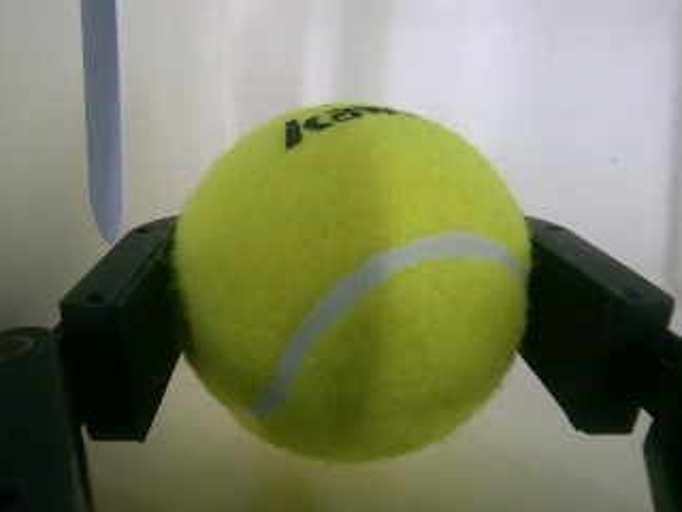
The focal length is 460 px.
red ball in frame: No
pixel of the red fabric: Not found
yellow tennis ball (x, y): [352, 280]
